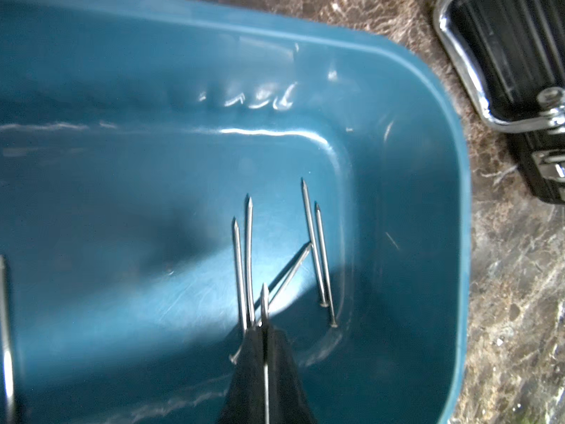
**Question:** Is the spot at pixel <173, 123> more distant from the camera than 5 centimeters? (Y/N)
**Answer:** Y

